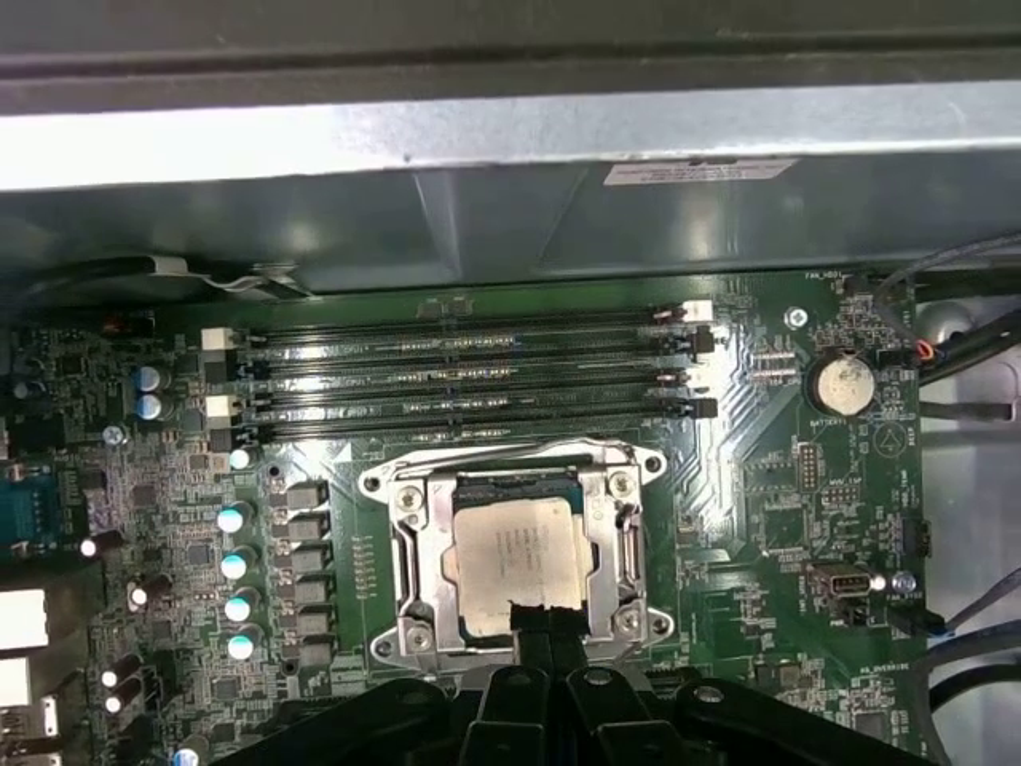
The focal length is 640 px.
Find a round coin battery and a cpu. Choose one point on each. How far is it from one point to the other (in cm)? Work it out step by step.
Round coin battery: at (841, 382), depth: about 21.3 cm
Cpu: at (508, 551), depth: about 20.7 cm
Gap in the image plane: about 12.6 cm
Depth gap = 21.3 - 20.7 = 0.6 cm
Straight-line distance = sqrt(gap in the image plane^2 + depth gap^2) = sqrt(12.6^2 + 0.6^2) = 12.6 cm
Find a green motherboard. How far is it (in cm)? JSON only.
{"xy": [766, 497], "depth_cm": 21.9}
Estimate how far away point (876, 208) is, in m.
0.138
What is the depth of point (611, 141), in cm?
6.2
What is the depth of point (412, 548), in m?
0.208
